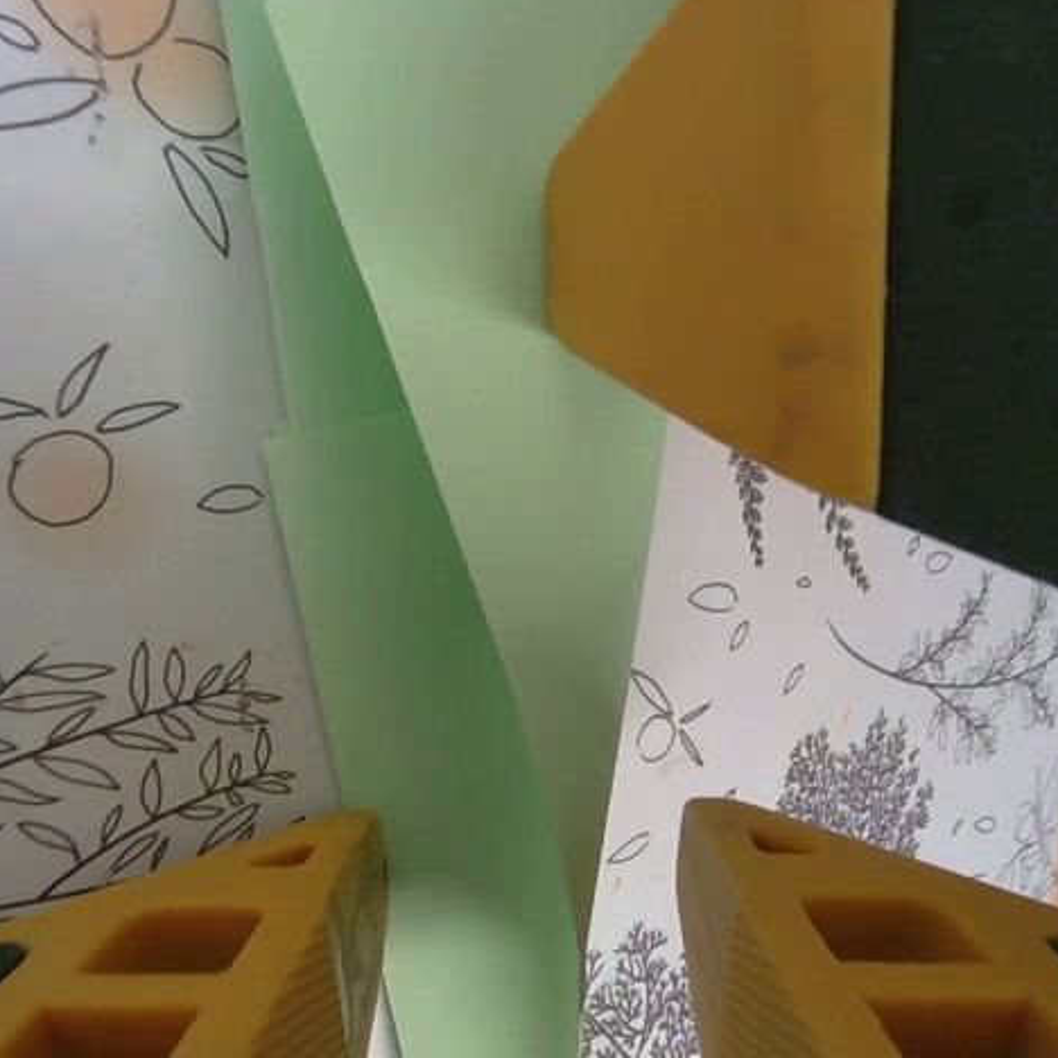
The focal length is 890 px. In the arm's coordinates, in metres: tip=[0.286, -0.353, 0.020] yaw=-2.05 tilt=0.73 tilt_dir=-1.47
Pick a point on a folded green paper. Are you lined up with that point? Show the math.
Folded green paper: pixel (455, 652)
Spot straight below the gripper: (514, 838)
Offset right in the picture ≈ -0.005 m
Offset up in the picture ≈ 0.021 m
Picture right, in the arm's axes = (cos(yaw), sin(yaw)) = (cos(-2.05), sin(-2.05)) = (-0.461, -0.887)
Picture up, in the arm's axes = (-sin(yaw), cos(yaw)) = (0.887, -0.461)
Move = offset right * picture right + offset up * picture up = -0.005 * (-0.461, -0.887) + 0.021 * (0.887, -0.461) = (0.021, -0.005) m
Target = tip + move = (0.286, -0.353) + (0.021, -0.005) = (0.307, -0.358) m
Distance to move = sqrt(0.021^2 + (-0.005)^2) = 0.022 m
Lined up (within 0.02 m)? 0.022 >= 0.02, so no
